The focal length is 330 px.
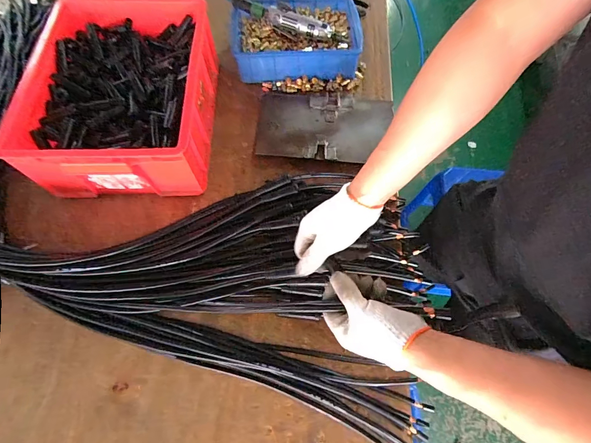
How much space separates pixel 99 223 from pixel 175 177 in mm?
178

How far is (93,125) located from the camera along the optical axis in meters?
0.618

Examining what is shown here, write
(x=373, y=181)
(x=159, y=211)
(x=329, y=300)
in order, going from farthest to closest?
(x=159, y=211)
(x=329, y=300)
(x=373, y=181)

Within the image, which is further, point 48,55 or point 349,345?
point 48,55

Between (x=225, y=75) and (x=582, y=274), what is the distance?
789 mm

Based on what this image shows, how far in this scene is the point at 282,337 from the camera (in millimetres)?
549

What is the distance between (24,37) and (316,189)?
809 mm

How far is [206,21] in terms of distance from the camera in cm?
76.2

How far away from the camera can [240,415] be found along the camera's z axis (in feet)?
1.655

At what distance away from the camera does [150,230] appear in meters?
0.649

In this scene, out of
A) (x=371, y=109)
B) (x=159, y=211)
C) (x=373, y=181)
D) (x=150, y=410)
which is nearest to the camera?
(x=373, y=181)

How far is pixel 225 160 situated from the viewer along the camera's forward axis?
2.330 feet

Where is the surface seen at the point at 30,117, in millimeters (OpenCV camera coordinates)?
(-465, -183, 614)

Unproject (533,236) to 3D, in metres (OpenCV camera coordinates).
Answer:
(0.239, 0.014, 0.316)

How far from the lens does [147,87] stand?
25.97 inches

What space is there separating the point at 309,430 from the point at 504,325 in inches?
12.68

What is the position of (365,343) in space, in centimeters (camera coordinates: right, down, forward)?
(8.6, 14.9, 39.5)

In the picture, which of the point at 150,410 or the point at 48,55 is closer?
the point at 150,410

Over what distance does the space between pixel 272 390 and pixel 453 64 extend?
51.0 cm

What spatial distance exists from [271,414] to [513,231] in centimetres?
42.7

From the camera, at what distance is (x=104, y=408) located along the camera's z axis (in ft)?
1.677

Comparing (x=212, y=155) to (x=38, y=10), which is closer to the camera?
(x=212, y=155)

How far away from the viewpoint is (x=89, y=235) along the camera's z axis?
2.100ft
